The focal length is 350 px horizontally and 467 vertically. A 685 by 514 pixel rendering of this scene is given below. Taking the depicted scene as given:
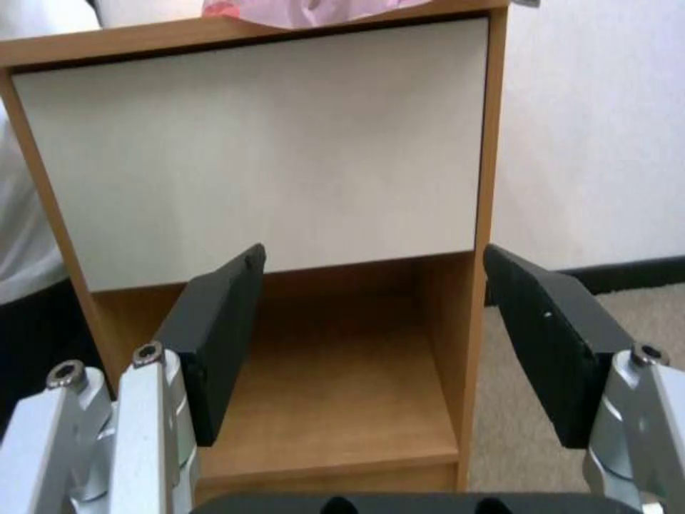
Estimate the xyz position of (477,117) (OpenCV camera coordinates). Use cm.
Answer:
(10.6, -8.2, 27.5)

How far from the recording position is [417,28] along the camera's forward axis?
0.816 ft

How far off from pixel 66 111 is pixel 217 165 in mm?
116

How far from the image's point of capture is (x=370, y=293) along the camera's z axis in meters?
0.658

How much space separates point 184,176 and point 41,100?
0.109m

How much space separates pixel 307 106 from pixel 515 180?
0.500m

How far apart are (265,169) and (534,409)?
0.503 meters

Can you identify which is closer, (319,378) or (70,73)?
(70,73)

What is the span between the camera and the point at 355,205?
0.299m

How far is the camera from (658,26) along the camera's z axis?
54.8 cm

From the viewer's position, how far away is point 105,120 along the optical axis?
0.879ft

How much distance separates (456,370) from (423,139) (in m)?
0.224

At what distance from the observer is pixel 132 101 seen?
26.3 centimetres

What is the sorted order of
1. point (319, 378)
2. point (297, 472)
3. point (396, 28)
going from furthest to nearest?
point (319, 378) > point (297, 472) > point (396, 28)

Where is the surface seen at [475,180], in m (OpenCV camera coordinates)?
(0.112, -0.047, 0.294)

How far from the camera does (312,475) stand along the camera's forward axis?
42.0cm

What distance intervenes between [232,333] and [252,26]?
185 millimetres

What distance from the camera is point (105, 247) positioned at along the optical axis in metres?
0.308

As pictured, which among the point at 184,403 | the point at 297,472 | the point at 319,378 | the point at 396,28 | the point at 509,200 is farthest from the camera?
the point at 509,200

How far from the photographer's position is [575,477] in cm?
46.4

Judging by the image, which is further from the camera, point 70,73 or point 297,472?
point 297,472

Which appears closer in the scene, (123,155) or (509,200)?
(123,155)

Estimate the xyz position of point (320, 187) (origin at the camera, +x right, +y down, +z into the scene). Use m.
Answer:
(-0.019, -0.043, 0.292)
